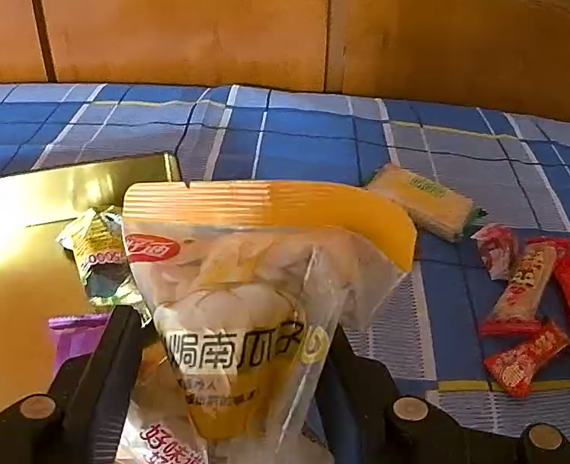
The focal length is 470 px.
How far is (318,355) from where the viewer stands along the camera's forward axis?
0.322 feet

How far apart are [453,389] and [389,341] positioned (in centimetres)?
5.3

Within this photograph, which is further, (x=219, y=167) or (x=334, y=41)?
(x=334, y=41)

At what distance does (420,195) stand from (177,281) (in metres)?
0.316

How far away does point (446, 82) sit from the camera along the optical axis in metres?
0.554

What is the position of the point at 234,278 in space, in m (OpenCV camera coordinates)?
(-0.011, 0.010, 0.099)

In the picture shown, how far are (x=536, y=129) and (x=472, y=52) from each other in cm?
12.6

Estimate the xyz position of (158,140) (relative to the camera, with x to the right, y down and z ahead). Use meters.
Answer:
(-0.124, -0.090, 0.442)

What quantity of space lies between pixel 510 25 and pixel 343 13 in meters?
0.218

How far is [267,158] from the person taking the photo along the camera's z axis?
429 mm

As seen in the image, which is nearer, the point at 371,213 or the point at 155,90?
the point at 371,213

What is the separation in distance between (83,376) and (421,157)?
0.422m

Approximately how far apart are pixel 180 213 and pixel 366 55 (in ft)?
1.637

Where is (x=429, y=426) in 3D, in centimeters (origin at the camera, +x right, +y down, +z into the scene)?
(2.6, 3.5, 7.5)

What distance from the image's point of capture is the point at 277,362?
3.93 inches

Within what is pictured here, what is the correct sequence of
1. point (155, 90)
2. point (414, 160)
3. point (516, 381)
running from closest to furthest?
point (516, 381) < point (414, 160) < point (155, 90)

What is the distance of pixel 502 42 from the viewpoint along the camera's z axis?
0.512 meters

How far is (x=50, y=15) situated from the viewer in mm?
501

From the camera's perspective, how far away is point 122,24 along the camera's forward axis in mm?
513

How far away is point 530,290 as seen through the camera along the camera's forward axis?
0.299 m

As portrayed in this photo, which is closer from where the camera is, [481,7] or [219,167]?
[219,167]

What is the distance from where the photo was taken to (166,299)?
100 mm

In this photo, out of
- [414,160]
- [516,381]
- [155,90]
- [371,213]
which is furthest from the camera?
[155,90]
